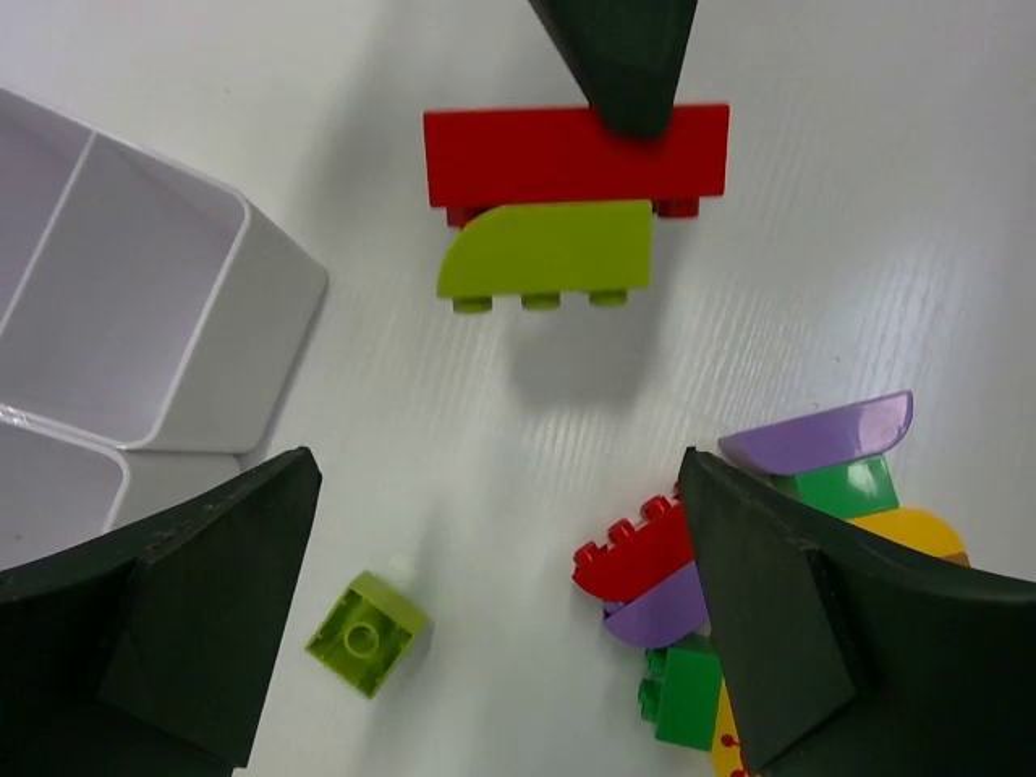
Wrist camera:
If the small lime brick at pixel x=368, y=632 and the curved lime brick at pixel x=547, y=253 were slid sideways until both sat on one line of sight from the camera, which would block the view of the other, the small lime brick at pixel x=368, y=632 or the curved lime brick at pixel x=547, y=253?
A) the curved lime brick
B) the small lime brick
A
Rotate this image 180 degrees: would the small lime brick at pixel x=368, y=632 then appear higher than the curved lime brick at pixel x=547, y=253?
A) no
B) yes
B
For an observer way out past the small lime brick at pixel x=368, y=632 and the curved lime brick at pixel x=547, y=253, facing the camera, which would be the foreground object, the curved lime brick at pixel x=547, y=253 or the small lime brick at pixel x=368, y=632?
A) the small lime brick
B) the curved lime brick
A
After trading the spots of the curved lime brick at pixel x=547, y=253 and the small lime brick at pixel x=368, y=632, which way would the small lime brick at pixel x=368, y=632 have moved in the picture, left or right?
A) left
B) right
B
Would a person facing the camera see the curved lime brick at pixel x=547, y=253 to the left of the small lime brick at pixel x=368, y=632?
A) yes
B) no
A
